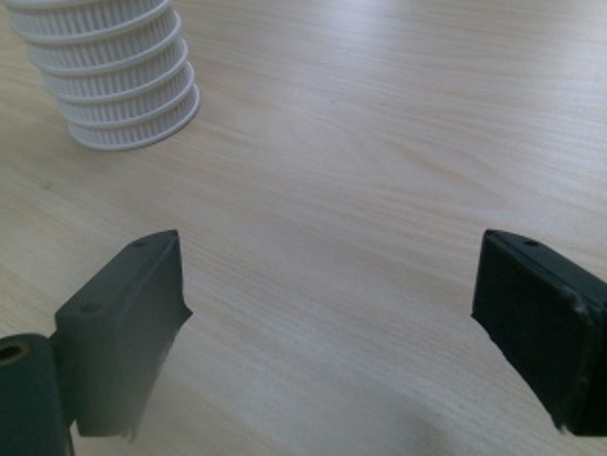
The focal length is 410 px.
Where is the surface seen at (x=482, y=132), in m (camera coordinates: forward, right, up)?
(0.217, 0.093, 0.050)

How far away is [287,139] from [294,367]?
0.125 meters

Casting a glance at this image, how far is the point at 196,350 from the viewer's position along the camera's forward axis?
0.144 meters

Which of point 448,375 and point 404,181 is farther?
point 404,181

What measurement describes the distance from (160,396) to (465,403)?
3.83 inches

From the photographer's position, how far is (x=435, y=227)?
17.6 cm

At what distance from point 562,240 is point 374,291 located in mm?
81

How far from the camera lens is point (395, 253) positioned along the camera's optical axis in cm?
16.7

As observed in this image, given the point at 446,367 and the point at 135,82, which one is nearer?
the point at 446,367

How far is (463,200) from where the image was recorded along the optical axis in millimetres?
185

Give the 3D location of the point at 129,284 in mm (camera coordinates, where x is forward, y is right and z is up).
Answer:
(72, -31, -10)

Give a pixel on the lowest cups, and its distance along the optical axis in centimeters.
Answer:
(120, 80), 19.6 centimeters

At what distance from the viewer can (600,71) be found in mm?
250

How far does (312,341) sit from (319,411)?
2.4cm

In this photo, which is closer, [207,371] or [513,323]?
[513,323]

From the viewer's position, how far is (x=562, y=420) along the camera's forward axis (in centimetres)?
7.5

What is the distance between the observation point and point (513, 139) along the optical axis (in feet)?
0.693

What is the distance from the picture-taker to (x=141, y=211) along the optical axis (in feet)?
0.624
